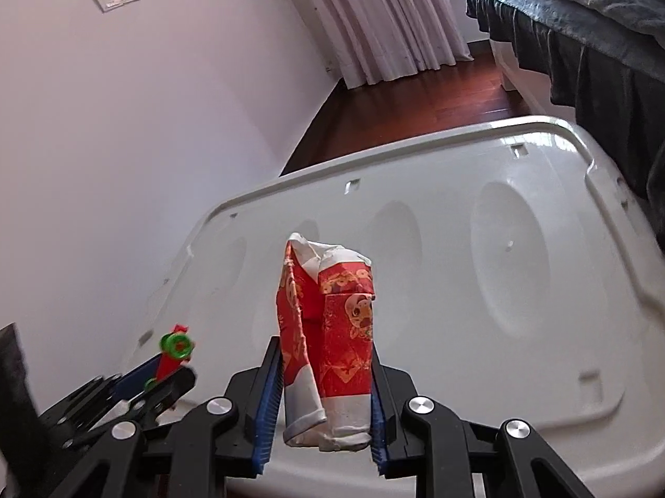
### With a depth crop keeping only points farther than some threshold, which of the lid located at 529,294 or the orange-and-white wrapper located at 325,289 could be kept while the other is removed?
the lid

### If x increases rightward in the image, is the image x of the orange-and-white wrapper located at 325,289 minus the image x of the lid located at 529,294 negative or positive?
negative

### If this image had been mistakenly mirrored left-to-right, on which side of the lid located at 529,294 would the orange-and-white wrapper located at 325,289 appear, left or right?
right

